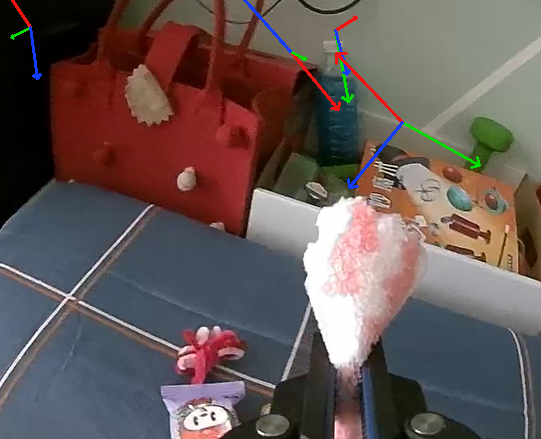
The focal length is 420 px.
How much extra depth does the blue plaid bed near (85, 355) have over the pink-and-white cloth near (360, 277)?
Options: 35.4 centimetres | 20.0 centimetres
20.0 centimetres
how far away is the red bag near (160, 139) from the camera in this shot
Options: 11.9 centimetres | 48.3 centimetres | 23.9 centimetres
48.3 centimetres
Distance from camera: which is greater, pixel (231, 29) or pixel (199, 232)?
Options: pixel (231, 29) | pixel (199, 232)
pixel (231, 29)
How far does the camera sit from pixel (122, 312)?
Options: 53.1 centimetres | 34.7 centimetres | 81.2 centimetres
34.7 centimetres
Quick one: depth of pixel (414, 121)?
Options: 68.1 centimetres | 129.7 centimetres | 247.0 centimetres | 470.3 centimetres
68.1 centimetres
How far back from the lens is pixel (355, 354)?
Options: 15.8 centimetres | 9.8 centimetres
9.8 centimetres
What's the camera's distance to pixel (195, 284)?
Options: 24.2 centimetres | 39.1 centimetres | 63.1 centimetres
39.1 centimetres
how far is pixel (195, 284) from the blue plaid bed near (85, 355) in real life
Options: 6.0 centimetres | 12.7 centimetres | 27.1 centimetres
12.7 centimetres
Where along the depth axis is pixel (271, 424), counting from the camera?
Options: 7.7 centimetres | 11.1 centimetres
7.7 centimetres
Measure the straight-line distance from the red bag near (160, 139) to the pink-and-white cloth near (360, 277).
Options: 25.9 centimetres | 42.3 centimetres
42.3 centimetres
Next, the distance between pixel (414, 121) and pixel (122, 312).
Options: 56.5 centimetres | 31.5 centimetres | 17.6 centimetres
56.5 centimetres
